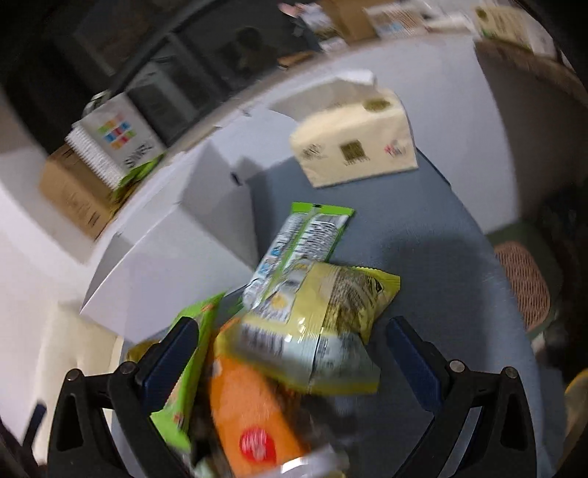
What's the camera depth reading for the point at (312,63)?

31.6 cm.

Could you figure out which of the point at (97,258) and the point at (258,278) is farther away?

The point at (97,258).

Please report the distance between the lens and the point at (381,397).

12.0 cm.

What's the depth of the point at (106,241) in this frame?

55.1 cm.

Guess how far the point at (275,298) is from the lens.

12.5 cm.

Checking: how far is the point at (312,63) from the point at (275,298)?

43.5 cm.

